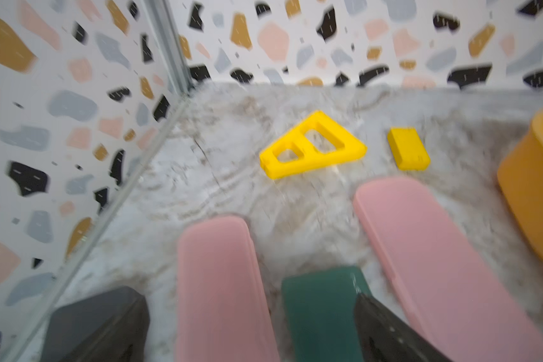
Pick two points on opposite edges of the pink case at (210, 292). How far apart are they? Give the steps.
Physical size ~ 7.7 cm
Edges: (177, 292), (264, 292)
Size in pixels = 264 - 177 = 87 px
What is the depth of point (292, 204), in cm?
25.0
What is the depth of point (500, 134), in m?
0.28
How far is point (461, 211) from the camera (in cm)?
22.7
